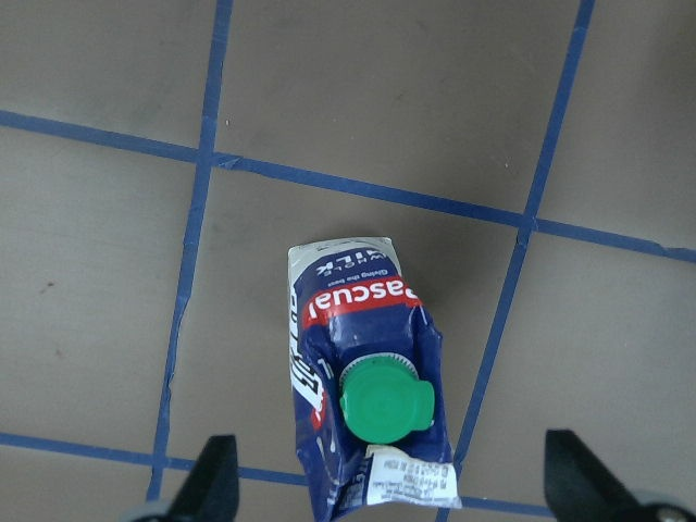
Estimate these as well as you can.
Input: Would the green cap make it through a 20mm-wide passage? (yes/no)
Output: no
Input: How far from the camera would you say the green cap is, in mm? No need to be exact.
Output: about 189mm
